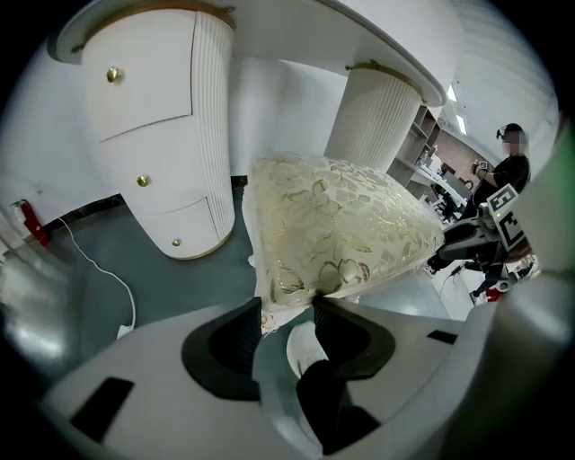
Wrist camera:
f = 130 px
Checking point (375,326) against point (326,313), the one with less depth is point (375,326).
The z-distance from the camera to point (255,337) is 8.4 centimetres.
In the real scene, point (255,337) and point (326,313) are separated by 5.5 centimetres, point to point.
